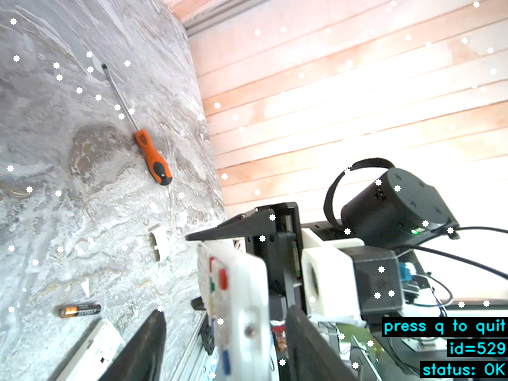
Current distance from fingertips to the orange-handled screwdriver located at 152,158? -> 33.4cm.
